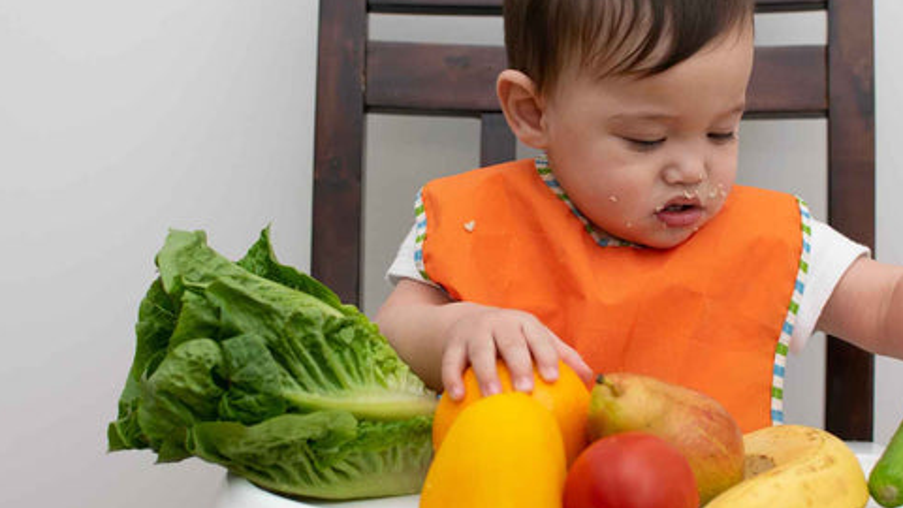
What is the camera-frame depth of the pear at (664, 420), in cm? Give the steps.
Edges: (591, 389), (742, 479)
Physical size across the line of sight ~ 10.5 cm
Apparent size = sqrt((742 - 591)**2 + (479 - 389)**2) = 176 px
Focal length ~ 1000 px
Depth = focal length * physical size / apparent size = 1000 * 10.5 / 176 = 59.7 cm
